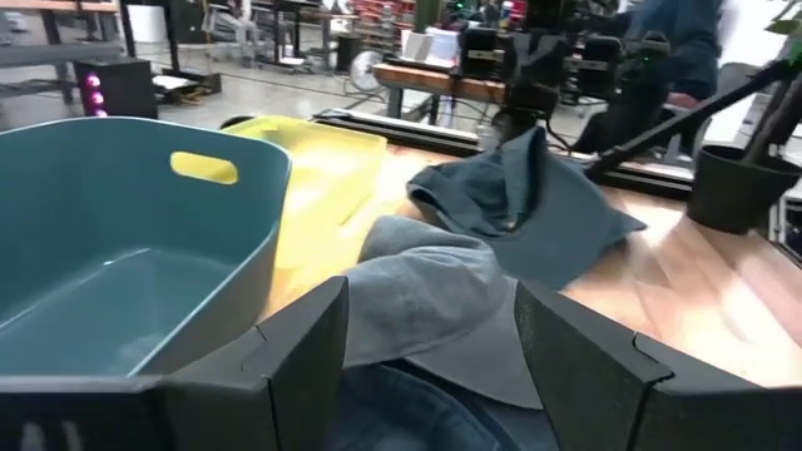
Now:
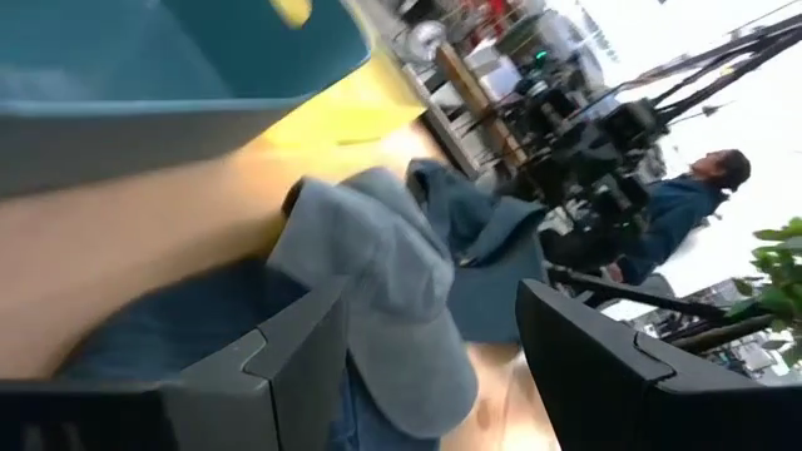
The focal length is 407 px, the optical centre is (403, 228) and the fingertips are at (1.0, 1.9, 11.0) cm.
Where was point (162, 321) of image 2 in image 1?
out of view
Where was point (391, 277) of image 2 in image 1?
[434, 301]
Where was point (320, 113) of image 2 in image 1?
[307, 215]
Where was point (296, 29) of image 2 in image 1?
[235, 182]
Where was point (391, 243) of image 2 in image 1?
[413, 277]
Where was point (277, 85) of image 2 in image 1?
[253, 235]
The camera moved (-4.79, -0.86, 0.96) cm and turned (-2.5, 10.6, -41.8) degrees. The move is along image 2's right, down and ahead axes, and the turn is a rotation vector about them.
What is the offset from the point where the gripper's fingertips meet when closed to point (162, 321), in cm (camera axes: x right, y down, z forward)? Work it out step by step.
Match in image 1: out of view, so can't triangulate
Depth by eye ≈ 16.7 cm
Right of the camera = (x - centre x) × depth / focal length = (162 - 403) × 16.7 / 407 = -9.9 cm
Down from the camera = (y - centre y) × depth / focal length = (321 - 228) × 16.7 / 407 = 3.8 cm
From the fingertips = (right, down, depth) - fingertips = (-9.9, 3.8, 16.7) - (1.0, 1.9, 11.0) = (-10.9, 1.9, 5.7) cm
Between the fingers? no
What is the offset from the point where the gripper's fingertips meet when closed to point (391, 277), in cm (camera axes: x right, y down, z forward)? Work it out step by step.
Match in image 1: (434, 301)
Lens distortion: small
Corrected for the turn = (434, 301) rotated by (2.5, -10.6, 41.8) degrees = (314, 261)
Disparity in x = 314 - 391 = -77 px
Pixels from centre = 314 - 403 = -89 px
Depth = (focal length × move right - pixels from centre × move ahead) / disparity = (407 × (-4.79) - (-89) × 0.96) / (-77) = (-1949.53 - (-85.44)) / (-77) = -1864.09 / (-77) = 24.2 cm
Right of the camera = (x - centre x) × depth / focal length = (391 - 403) × 24.2 / 407 = -0.7 cm
Down from the camera = (y - centre y) × depth / focal length = (277 - 228) × 24.2 / 407 = 2.9 cm
From the fingertips = (right, down, depth) - fingertips = (-0.7, 2.9, 24.2) - (1.0, 1.9, 11.0) = (-1.7, 1.0, 13.2) cm
Between the fingers? no
